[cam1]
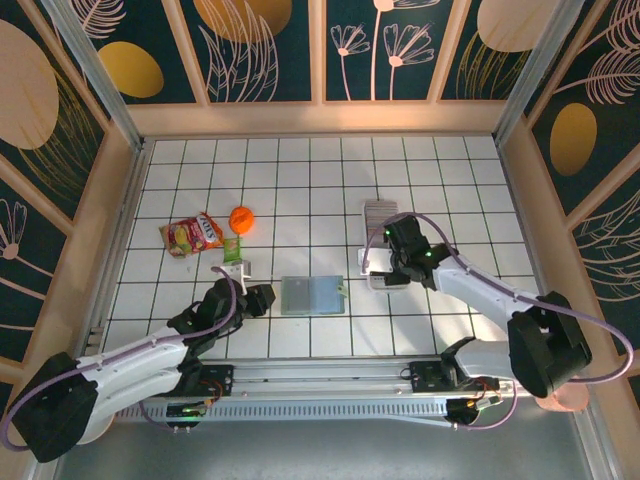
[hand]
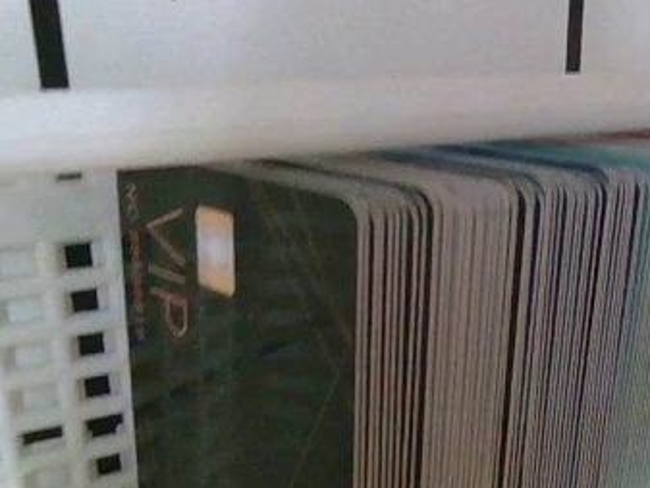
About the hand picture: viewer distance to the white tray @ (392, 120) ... 9.7 centimeters
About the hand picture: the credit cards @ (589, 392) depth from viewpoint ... 10.1 centimeters
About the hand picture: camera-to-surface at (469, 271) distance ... 8.8 centimeters
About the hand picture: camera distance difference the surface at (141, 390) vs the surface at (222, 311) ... 2.7 centimeters
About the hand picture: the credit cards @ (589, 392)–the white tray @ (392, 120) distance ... 4.6 centimeters
